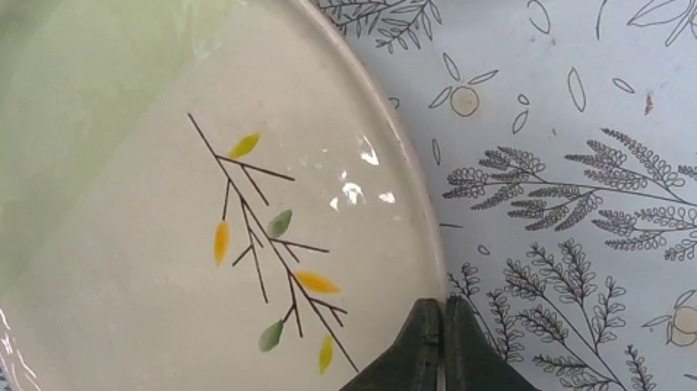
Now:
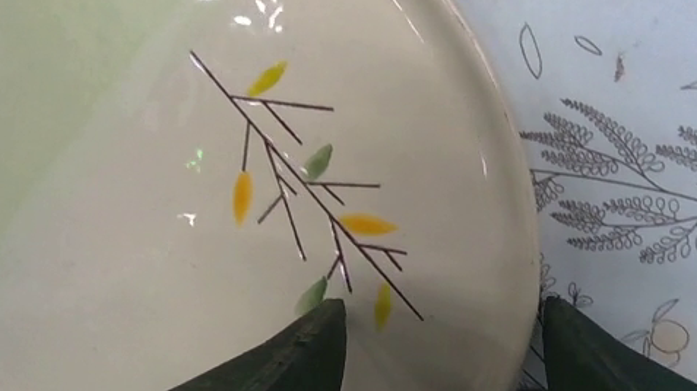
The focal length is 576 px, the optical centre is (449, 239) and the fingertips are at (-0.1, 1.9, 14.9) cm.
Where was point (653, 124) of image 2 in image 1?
[676, 149]
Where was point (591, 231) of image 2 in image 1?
[624, 234]
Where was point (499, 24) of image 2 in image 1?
[550, 67]
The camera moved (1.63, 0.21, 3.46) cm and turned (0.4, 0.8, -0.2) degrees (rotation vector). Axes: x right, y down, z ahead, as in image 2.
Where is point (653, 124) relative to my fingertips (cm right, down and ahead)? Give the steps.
Same point in image 1: (676, 149)
Lens distortion: small
With the camera's turn undone = (676, 149) rotated by (-0.4, -0.8, 0.2) degrees = (667, 154)
Shift in y = 154 - 124 = 30 px
Pixels from centre = 154 - 239 = -85 px
Depth = (focal length * move down - pixels from centre * move ahead) / shift = (576 * 0.21 - (-85) * 3.46) / 30 = (120.96 - (-294.1)) / 30 = 415.06 / 30 = 13.8 cm
Right of the camera = (x - centre x) * depth / focal length = (653 - 449) * 13.8 / 576 = 4.9 cm
Down from the camera = (y - centre y) * depth / focal length = (124 - 239) * 13.8 / 576 = -2.8 cm
From the fingertips = (right, down, depth) - fingertips = (4.9, -2.8, 13.8) - (-0.1, 1.9, 14.9) = (5.0, -4.7, -1.1) cm
Between the fingers? no
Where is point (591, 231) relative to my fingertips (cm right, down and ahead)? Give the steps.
Same point in image 1: (624, 234)
Lens distortion: small
With the camera's turn undone = (624, 234) rotated by (-0.4, -0.8, 0.2) degrees = (615, 239)
Shift in x = 615 - 591 = 24 px
Pixels from centre = 615 - 449 = 166 px
Depth = (focal length * move right - pixels from centre * move ahead) / shift = (576 * 1.63 - 166 * 3.46) / 24 = (938.88 - 574.36) / 24 = 364.52 / 24 = 15.2 cm
Right of the camera = (x - centre x) * depth / focal length = (591 - 449) * 15.2 / 576 = 3.7 cm
Down from the camera = (y - centre y) * depth / focal length = (231 - 239) * 15.2 / 576 = -0.2 cm
From the fingertips = (right, down, depth) - fingertips = (3.7, -0.2, 15.2) - (-0.1, 1.9, 14.9) = (3.8, -2.1, 0.3) cm
Between the fingers? no
